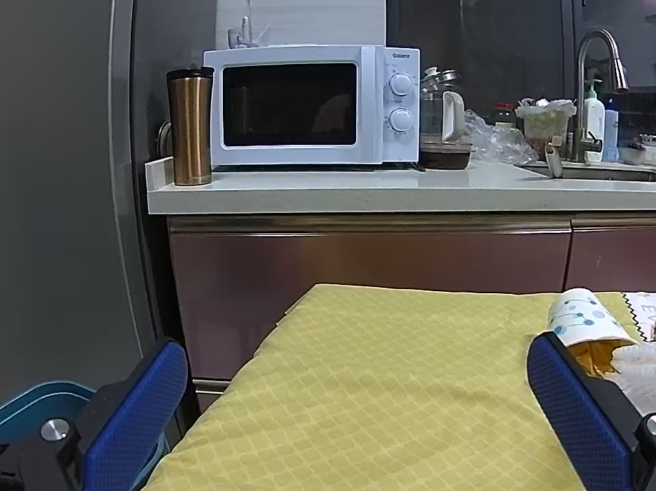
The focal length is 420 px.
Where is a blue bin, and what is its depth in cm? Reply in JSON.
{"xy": [20, 418], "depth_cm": 28.9}
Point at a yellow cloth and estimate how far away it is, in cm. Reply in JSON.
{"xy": [379, 483], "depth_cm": 20.6}
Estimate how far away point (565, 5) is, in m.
1.263
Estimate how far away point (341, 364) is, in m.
0.329
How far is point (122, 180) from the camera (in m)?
0.586
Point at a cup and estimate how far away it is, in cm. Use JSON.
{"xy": [188, 86], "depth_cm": 65.5}
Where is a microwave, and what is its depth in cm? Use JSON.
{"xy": [287, 105], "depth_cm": 83.8}
